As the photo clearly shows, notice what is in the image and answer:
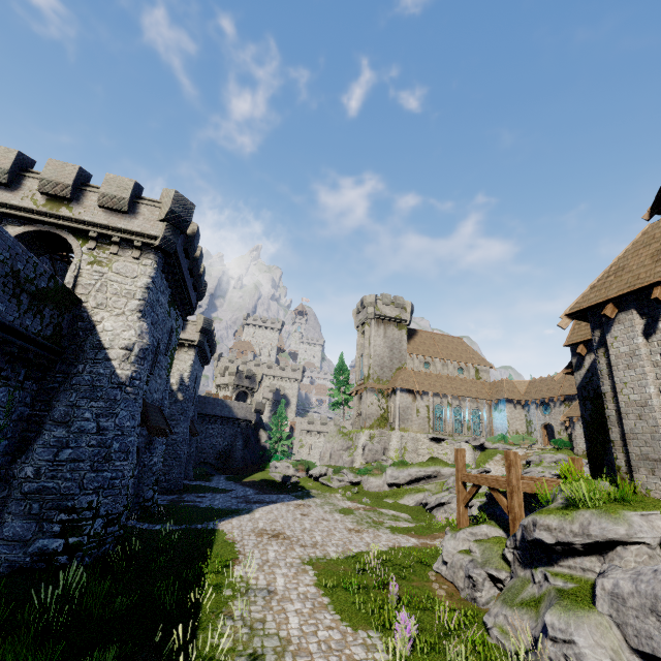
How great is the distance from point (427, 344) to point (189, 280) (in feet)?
131

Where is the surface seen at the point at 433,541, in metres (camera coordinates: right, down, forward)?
(5.77, 11.85, 18.55)

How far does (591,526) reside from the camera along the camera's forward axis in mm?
8055

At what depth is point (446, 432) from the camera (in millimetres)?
45125

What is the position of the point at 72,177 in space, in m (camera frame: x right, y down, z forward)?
(-12.50, -7.44, 16.03)

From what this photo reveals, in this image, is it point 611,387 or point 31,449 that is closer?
point 611,387

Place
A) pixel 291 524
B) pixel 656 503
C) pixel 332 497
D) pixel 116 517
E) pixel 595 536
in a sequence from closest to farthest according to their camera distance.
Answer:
pixel 595 536 < pixel 656 503 < pixel 116 517 < pixel 291 524 < pixel 332 497

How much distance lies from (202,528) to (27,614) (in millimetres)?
9573

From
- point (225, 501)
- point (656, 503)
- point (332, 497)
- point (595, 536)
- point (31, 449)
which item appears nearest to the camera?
point (595, 536)

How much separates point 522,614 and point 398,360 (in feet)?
137

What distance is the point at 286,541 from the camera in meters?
16.2

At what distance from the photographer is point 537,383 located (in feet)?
151

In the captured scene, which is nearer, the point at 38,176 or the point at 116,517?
the point at 116,517

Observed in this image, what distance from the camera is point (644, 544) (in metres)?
7.48

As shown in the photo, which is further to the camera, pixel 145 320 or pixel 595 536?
pixel 145 320

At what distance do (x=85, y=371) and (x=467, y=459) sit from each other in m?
38.5

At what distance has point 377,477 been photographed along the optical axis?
111 ft

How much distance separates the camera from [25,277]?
1134 centimetres

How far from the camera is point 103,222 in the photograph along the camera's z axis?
1631cm

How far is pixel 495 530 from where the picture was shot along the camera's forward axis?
1288cm

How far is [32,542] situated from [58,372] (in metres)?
6.42

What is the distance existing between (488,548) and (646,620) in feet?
21.6

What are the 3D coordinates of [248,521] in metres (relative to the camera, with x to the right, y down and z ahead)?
(-5.00, 11.59, 20.11)
